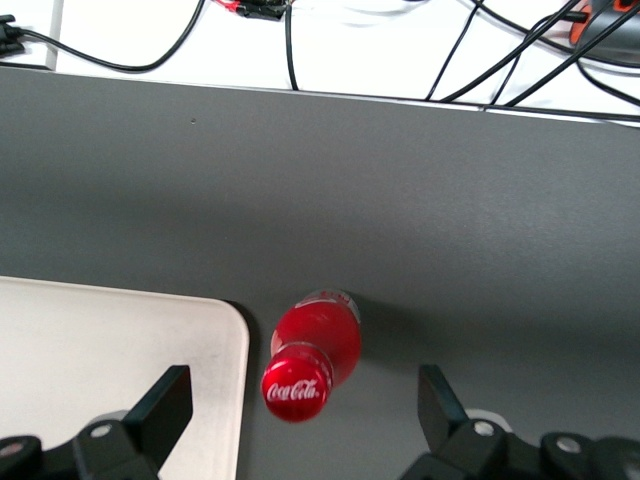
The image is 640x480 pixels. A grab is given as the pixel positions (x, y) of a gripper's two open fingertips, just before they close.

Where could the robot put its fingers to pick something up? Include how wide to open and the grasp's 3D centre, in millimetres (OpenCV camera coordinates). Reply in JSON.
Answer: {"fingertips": [[254, 347], [352, 390]], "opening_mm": 54, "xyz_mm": [-11, 64, 194]}

